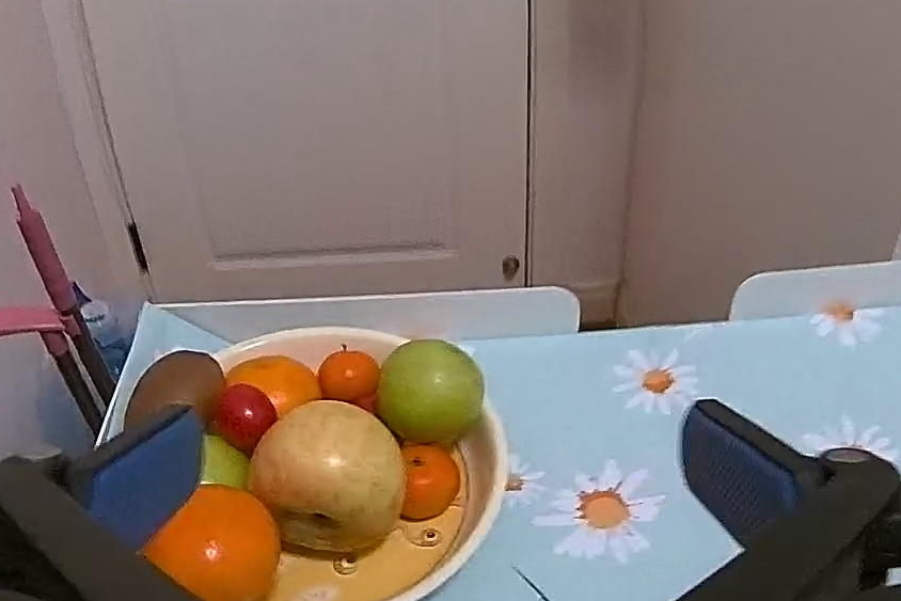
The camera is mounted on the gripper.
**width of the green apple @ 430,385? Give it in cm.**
5.3 cm.

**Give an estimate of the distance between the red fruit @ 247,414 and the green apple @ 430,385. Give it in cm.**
9.1 cm.

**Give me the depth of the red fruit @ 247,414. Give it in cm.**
37.0 cm.

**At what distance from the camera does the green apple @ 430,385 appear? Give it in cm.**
38.8 cm.

